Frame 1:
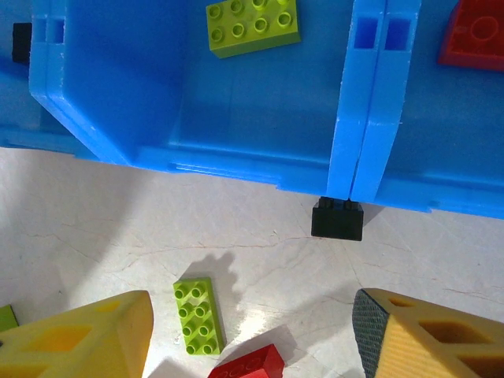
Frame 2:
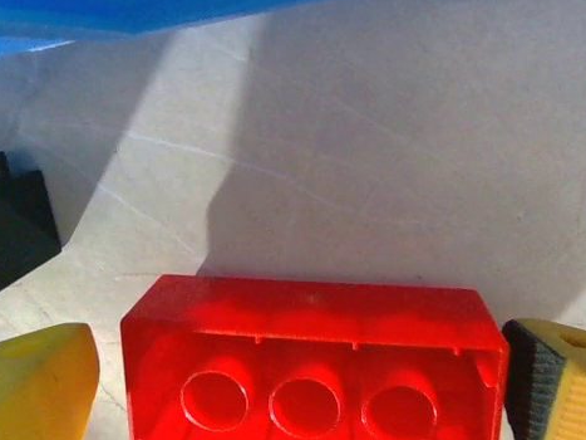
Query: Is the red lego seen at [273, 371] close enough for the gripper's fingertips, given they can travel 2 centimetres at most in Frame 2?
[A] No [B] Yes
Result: [B]
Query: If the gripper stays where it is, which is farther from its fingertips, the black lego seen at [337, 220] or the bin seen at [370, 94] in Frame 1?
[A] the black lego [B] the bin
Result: [A]
